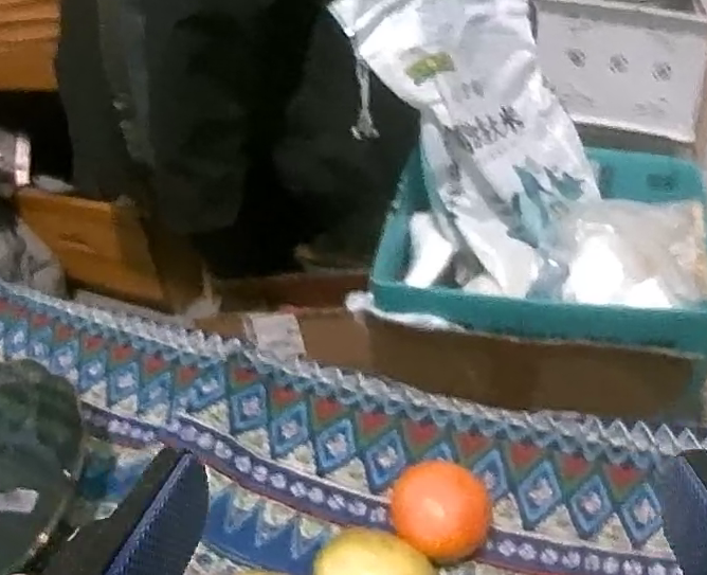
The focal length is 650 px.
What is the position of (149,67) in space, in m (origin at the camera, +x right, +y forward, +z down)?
(-0.229, 0.669, -0.239)

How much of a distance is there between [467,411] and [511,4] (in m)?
0.445

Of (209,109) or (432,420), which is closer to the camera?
(432,420)

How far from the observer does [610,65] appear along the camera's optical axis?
0.711 meters

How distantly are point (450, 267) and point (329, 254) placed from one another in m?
0.390

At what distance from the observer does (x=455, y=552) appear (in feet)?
1.162

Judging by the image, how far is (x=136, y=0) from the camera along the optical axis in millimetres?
656

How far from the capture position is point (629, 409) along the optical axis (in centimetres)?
64.0

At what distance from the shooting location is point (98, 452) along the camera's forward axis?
474 mm

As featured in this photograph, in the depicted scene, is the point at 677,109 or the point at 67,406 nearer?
the point at 67,406

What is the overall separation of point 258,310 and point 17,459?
532mm

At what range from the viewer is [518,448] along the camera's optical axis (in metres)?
0.417

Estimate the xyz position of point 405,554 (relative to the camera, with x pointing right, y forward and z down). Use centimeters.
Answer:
(2.6, 33.4, 14.5)

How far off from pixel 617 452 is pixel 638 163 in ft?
1.470

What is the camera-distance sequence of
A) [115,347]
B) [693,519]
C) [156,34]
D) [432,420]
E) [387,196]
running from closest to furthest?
[693,519] → [432,420] → [115,347] → [156,34] → [387,196]

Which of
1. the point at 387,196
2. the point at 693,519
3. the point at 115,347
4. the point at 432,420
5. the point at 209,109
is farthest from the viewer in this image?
the point at 387,196

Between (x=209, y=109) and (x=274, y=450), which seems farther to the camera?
(x=209, y=109)

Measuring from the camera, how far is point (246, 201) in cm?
85.1

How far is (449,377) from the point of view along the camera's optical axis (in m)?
0.665

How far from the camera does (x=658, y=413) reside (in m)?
0.638

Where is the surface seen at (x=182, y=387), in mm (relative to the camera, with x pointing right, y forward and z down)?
(-139, 510, 79)

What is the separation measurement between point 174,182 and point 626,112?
553 mm

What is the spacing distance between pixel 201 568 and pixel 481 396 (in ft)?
1.251
